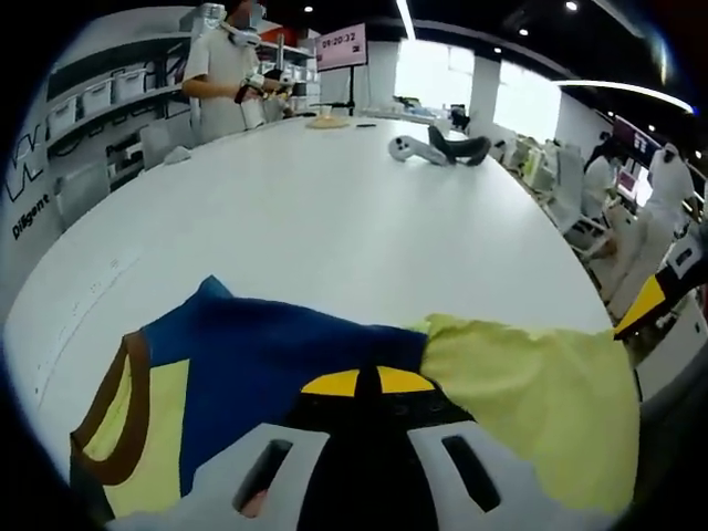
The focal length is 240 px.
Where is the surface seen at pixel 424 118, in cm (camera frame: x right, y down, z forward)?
(82.7, -187.2, 251.4)

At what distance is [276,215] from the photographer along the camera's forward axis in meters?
0.26

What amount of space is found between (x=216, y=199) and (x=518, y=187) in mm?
620

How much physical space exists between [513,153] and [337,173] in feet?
16.84

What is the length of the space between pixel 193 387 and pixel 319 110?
184.6 cm

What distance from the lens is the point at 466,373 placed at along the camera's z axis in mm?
121

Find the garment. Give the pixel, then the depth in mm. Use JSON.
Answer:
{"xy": [277, 353], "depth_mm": 121}

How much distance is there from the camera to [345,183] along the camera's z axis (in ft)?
1.13

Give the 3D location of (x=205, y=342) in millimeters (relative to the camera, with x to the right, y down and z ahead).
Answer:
(-98, 49, 120)

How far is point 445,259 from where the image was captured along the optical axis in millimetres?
210

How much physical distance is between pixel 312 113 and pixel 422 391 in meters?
1.87

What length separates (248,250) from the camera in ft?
0.67

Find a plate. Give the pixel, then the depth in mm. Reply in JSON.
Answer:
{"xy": [326, 122], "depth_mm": 913}

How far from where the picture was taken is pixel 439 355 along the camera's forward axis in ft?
0.43

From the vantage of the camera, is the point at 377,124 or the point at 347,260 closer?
the point at 347,260

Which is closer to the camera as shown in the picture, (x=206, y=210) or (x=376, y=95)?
(x=206, y=210)

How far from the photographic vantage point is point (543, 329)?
145 millimetres

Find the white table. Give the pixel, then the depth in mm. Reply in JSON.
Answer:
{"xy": [332, 221], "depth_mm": 250}

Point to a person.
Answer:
[221,65]

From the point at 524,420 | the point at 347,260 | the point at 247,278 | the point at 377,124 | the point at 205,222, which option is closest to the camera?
the point at 524,420

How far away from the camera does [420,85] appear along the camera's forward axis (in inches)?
157.75
